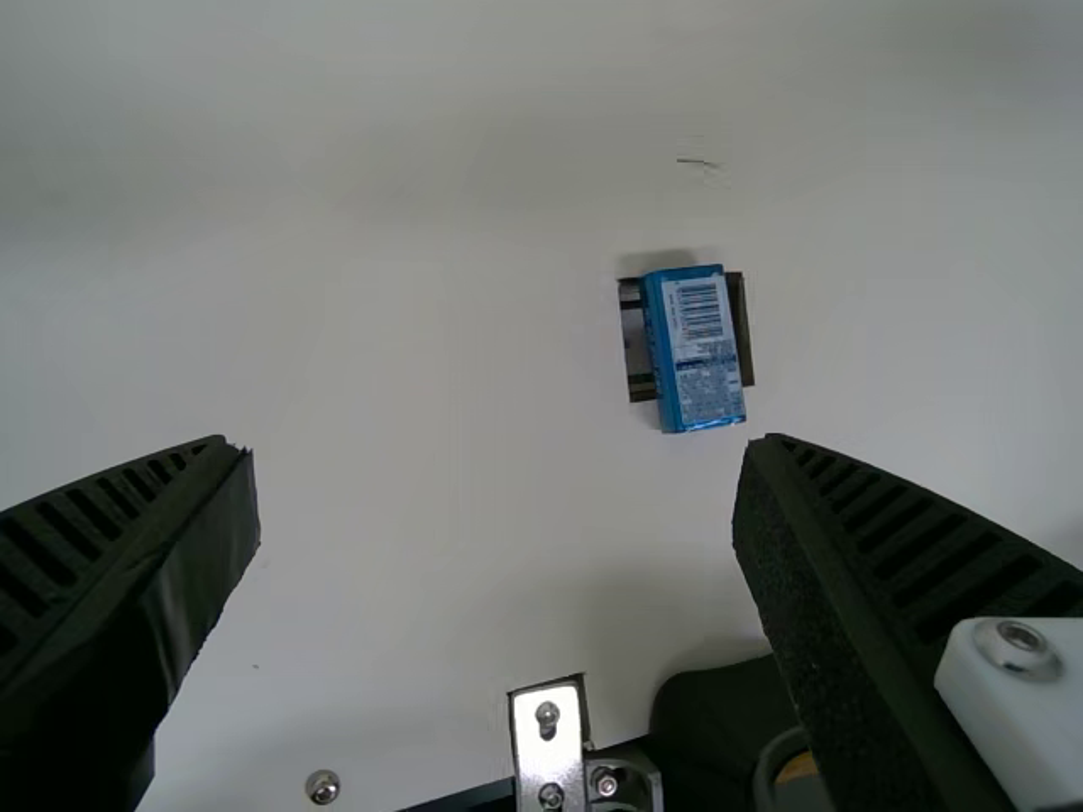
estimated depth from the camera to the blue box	31 cm.
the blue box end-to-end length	7 cm.
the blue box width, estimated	4 cm.
